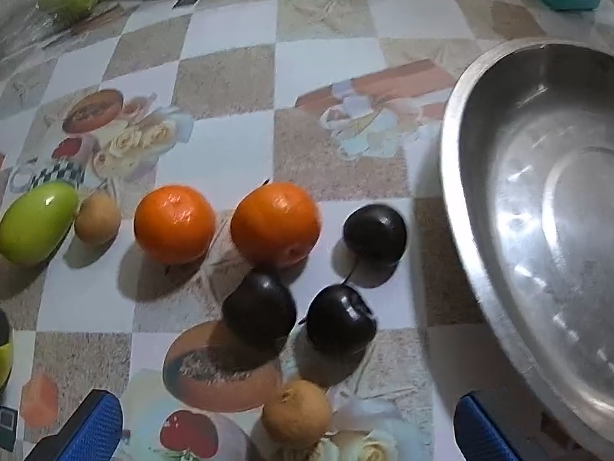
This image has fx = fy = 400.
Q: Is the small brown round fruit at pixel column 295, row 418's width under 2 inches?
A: Yes.
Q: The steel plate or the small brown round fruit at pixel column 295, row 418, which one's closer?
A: The small brown round fruit.
